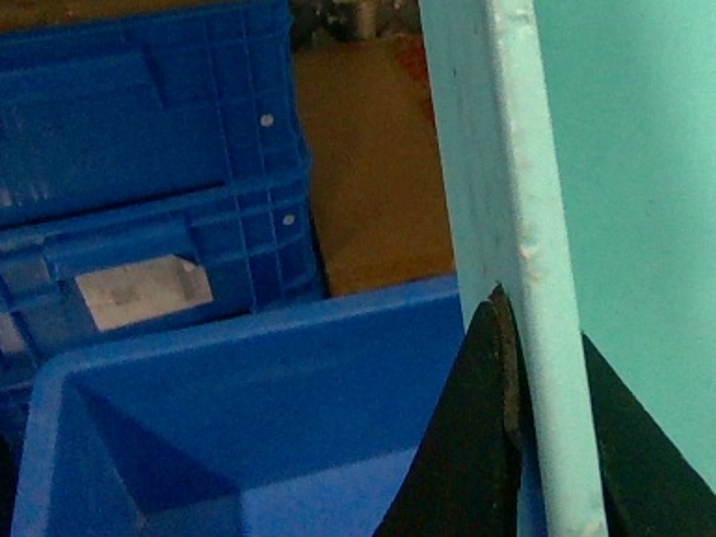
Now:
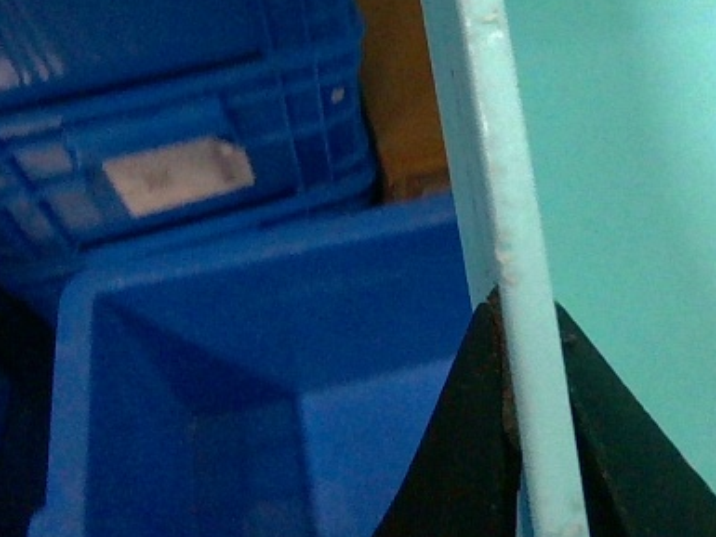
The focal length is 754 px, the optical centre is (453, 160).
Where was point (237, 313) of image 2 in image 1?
[188, 398]
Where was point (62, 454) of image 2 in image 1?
[26, 507]
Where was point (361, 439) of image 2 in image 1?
[298, 530]
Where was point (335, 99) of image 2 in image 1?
[287, 223]
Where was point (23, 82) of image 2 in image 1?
[16, 203]
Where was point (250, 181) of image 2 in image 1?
[208, 298]
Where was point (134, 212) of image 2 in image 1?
[100, 326]
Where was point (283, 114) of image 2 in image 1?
[240, 235]
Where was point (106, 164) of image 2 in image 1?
[80, 279]
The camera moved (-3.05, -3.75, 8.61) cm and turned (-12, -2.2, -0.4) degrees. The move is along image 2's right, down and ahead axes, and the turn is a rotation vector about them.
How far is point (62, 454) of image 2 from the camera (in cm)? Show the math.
Same point in image 1: (26, 507)
Lens distortion: small
With the camera's turn undone = (26, 507) rotated by (12, 2.2, 0.4) degrees = (89, 323)
Parallax in y = 323 - 454 = -131 px
Pixels from centre = 323 - 160 = 163 px
Depth = (focal length * move down - pixels from centre * move ahead) / parallax = (754 * (-3.75) - 163 * 8.61) / (-131) = (-2827.5 - 1403.43) / (-131) = -4230.93 / (-131) = 32.3 cm
